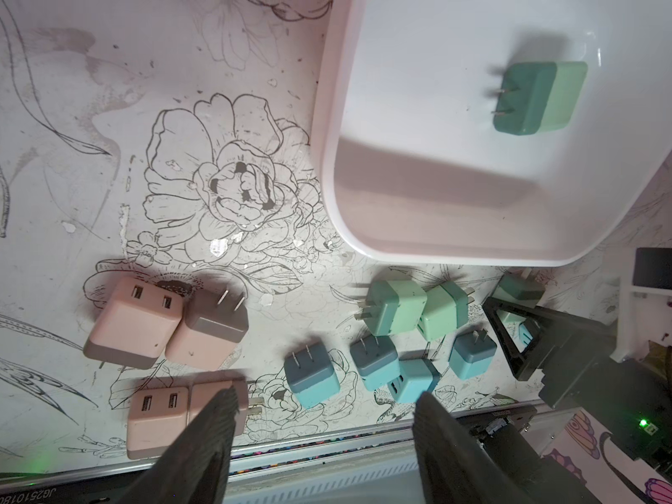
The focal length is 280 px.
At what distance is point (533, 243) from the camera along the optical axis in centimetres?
23.3

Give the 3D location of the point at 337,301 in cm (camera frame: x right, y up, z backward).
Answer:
(0.0, -4.1, -25.1)

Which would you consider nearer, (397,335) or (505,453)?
(397,335)

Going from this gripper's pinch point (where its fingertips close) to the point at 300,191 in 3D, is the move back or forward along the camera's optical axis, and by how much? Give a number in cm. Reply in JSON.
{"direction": "forward", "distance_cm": 9.6}

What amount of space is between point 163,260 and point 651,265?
37.0 centimetres

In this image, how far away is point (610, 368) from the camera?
0.788 feet

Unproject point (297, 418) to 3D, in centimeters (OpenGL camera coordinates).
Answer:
(-4.3, -17.1, -31.2)

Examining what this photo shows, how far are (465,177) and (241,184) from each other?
0.176m

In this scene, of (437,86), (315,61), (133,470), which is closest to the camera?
(315,61)

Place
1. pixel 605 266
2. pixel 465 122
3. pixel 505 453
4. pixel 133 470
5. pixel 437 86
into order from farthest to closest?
pixel 505 453 > pixel 605 266 > pixel 133 470 > pixel 465 122 > pixel 437 86

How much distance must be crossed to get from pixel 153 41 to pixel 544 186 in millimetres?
314

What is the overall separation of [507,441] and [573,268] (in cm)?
28.7

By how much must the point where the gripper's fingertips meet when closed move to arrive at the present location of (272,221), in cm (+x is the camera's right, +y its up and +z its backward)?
(-4.2, 6.9, -9.9)

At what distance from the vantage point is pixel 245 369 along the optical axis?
251 mm

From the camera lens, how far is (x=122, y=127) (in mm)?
142

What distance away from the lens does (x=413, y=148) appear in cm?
20.5

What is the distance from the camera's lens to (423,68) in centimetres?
18.0

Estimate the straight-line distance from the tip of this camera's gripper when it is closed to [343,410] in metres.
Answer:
0.271

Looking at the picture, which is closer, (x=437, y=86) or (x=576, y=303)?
(x=437, y=86)

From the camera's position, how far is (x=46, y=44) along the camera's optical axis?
0.120 m

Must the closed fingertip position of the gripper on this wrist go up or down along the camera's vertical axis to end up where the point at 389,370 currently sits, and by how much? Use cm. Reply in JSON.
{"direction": "down", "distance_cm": 5.9}

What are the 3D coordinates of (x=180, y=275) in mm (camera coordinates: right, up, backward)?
(-107, -15, -190)

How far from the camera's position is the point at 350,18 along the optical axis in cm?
10.0

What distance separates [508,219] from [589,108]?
10.4cm

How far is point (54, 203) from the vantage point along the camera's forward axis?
0.483 ft

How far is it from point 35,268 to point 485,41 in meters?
0.307

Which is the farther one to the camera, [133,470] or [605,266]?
[605,266]
